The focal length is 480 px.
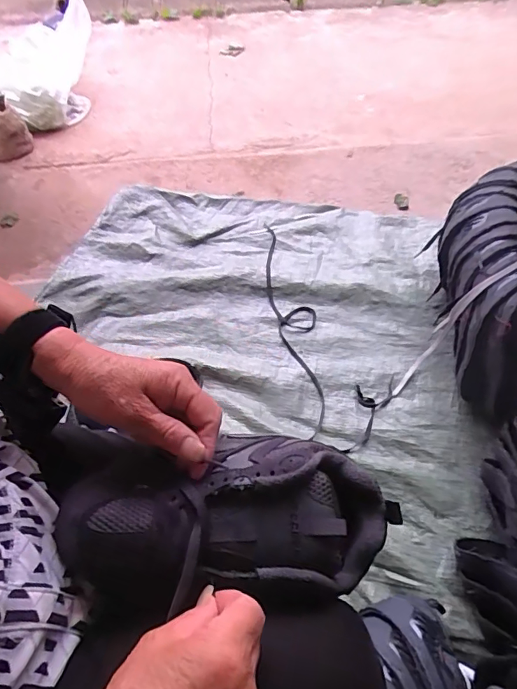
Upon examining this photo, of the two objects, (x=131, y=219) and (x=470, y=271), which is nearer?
(x=470, y=271)

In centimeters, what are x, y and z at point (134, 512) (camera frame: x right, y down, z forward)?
(-8.8, 12.0, 33.2)

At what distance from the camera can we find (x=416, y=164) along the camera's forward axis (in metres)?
1.236

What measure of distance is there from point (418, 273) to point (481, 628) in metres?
0.625

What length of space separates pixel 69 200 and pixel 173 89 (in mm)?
542

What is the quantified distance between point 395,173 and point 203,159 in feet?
1.542

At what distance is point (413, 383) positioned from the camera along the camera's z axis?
34.05 inches

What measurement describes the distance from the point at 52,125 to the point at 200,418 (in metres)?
1.182

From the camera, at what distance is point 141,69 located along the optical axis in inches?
55.22

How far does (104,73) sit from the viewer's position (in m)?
1.389

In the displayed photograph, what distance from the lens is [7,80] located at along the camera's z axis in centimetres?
127.9

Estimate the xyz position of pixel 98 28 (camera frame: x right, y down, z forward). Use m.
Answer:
(-0.504, -0.991, 1.507)

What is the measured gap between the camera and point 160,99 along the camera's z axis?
1339 millimetres

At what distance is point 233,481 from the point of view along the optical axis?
33.4cm

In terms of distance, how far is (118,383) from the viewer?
1.080 feet

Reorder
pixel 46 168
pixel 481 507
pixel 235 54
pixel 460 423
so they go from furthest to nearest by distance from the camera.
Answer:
pixel 235 54 → pixel 46 168 → pixel 460 423 → pixel 481 507

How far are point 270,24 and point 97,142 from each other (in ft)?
2.595

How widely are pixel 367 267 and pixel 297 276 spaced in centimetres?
15.2

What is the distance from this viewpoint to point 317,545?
0.324 meters

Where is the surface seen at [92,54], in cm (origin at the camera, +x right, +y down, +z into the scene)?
(-49.4, -86.1, 142.2)

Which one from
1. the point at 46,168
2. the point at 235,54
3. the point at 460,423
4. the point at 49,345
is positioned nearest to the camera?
the point at 49,345

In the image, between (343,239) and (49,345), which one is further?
(343,239)

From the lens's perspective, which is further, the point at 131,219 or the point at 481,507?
the point at 131,219
